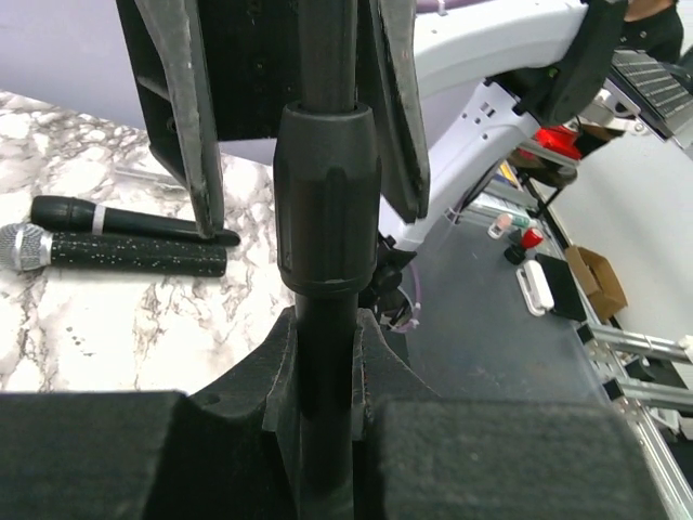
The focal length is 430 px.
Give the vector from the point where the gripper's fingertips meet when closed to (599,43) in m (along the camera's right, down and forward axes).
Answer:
(0.209, -0.198, 0.191)

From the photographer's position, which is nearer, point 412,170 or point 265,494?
point 265,494

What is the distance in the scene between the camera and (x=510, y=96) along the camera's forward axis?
1.324ft

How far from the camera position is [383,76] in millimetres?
108

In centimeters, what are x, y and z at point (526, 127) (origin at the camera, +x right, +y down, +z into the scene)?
(17.1, -13.3, 40.7)

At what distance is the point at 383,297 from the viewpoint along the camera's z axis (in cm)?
58.2

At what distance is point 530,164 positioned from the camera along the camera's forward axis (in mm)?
1602

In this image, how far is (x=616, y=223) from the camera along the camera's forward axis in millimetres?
2468

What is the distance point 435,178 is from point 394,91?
35.3 cm

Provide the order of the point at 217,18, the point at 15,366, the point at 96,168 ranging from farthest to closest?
1. the point at 96,168
2. the point at 15,366
3. the point at 217,18

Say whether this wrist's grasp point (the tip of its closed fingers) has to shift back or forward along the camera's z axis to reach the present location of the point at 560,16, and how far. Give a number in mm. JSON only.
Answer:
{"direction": "forward", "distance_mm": 169}

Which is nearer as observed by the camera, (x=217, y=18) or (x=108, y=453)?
(x=108, y=453)

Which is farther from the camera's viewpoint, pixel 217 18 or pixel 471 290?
pixel 471 290

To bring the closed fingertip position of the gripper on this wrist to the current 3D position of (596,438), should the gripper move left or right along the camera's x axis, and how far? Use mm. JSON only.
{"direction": "right", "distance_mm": 25}

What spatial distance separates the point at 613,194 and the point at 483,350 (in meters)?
2.350

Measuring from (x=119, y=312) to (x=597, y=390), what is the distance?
729 millimetres

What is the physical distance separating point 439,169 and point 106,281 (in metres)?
0.393

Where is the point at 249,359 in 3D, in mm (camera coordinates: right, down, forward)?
(-23, 22, 98)

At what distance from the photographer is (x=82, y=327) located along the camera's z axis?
0.440 m

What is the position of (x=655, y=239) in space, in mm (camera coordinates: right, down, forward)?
(1643, -136, 2257)

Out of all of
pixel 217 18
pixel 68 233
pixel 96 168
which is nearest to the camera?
pixel 217 18

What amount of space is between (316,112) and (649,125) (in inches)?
25.80

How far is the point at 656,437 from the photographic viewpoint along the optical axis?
0.692 metres

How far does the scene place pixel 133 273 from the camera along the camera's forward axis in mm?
503

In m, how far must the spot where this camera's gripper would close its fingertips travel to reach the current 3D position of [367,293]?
0.400

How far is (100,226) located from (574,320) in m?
0.788

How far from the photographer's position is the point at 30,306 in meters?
0.432
